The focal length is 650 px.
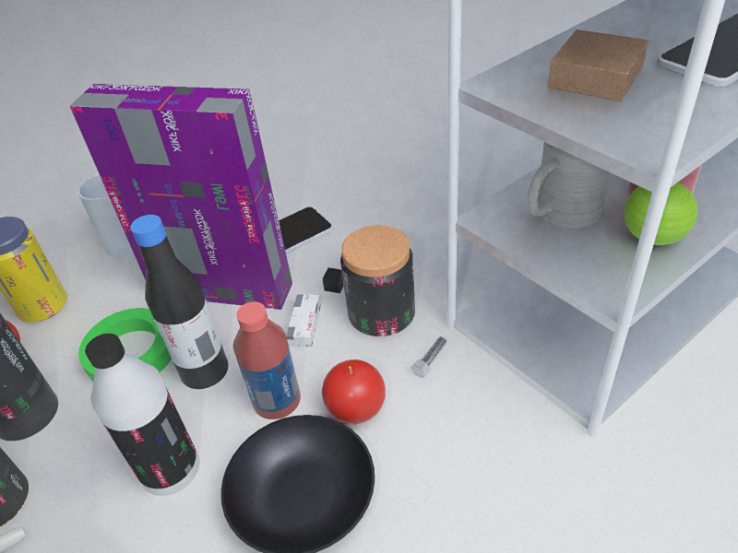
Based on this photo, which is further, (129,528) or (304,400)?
(304,400)

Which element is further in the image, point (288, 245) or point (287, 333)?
point (288, 245)

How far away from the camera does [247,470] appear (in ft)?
2.23

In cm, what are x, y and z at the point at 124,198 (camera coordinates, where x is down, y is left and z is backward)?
(-9.4, 29.6, -78.7)

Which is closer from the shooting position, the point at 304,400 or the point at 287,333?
the point at 304,400

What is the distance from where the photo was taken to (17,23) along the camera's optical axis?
67.17 inches

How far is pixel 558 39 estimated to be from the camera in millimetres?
655

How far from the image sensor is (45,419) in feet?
2.49

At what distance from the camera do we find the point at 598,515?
2.077 feet

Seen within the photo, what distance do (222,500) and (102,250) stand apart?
0.51m

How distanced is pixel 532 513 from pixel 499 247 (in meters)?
0.27

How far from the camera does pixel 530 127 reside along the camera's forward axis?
55.1 cm

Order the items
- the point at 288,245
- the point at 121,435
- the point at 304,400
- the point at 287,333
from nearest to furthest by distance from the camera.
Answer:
the point at 121,435 < the point at 304,400 < the point at 287,333 < the point at 288,245

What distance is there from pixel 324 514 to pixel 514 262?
31.7 centimetres

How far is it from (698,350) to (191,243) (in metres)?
0.63

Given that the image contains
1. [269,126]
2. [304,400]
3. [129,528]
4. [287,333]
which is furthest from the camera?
[269,126]

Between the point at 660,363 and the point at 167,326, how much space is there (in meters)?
0.55

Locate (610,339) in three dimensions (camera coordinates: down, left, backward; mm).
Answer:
(75, -286, -773)

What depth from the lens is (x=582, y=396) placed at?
2.355 feet

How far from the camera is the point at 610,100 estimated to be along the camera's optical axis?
561mm

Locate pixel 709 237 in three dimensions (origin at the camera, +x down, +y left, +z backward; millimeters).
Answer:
(-40, -344, -657)

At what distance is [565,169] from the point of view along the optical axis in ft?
2.10

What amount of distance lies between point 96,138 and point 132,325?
0.25 meters
